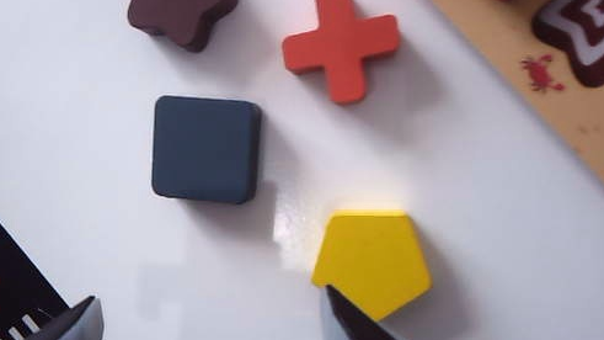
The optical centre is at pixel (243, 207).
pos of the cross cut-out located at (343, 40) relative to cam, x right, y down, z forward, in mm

(31, -51, 172)

